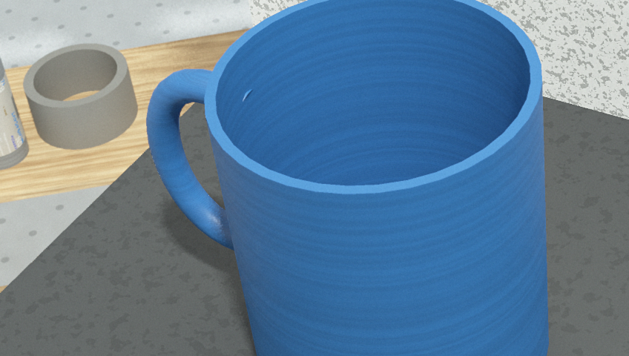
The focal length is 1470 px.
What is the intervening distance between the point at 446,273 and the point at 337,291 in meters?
0.028

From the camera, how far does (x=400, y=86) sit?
0.440 meters

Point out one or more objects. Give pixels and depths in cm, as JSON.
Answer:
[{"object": "mug", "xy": [367, 127], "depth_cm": 45.1}]

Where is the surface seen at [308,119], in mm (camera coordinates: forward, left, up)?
(441, 2, 17)

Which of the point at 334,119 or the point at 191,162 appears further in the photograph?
the point at 191,162

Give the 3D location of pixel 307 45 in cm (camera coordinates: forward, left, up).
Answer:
(42.5, 0.2, 3.8)

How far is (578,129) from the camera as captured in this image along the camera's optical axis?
517mm

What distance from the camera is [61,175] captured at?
1.284 metres

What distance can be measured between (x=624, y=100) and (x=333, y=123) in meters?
0.122

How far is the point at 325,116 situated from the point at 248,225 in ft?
0.229

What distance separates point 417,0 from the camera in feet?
1.371

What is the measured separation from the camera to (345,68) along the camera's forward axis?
1.428ft

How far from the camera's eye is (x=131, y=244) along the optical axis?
499 mm

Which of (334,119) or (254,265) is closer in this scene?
(254,265)

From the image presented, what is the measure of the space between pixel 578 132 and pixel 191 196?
5.70 inches

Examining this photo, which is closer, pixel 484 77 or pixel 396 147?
pixel 484 77

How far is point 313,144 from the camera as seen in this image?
1.469ft

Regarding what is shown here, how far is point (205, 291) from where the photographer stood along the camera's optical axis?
478 millimetres
